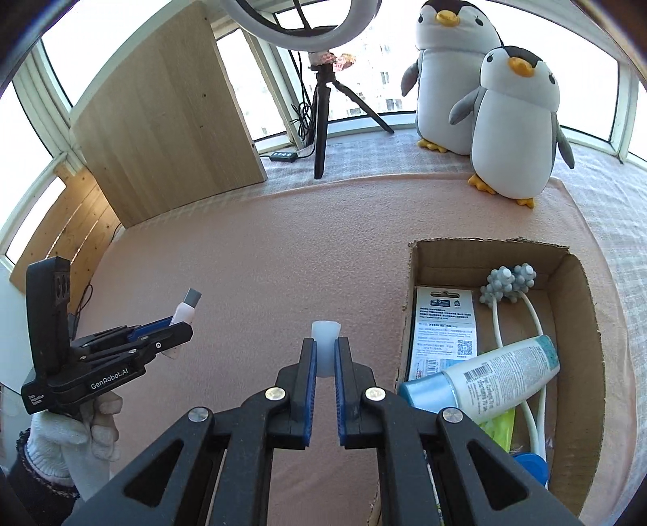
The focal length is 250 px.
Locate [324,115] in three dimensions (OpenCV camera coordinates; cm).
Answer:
(0.0, -26.5, 33.9)

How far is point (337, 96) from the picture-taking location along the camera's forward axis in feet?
1.359

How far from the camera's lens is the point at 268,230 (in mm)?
355

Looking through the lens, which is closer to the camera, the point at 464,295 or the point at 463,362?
the point at 463,362

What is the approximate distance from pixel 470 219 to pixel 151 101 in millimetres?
602

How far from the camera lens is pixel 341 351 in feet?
0.339

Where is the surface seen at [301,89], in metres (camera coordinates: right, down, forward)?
(-0.045, -0.374, 0.382)

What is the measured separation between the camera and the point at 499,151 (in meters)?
0.214

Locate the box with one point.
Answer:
(581, 378)

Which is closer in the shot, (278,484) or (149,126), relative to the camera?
(278,484)

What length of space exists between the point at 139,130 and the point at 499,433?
2.402 ft

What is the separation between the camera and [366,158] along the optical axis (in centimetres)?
39.6

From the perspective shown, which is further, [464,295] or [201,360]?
[201,360]

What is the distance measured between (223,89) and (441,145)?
1.269 feet

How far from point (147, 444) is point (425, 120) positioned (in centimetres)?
64.3

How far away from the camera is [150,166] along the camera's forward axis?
432 mm

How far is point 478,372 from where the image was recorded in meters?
0.133

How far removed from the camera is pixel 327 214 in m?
0.337
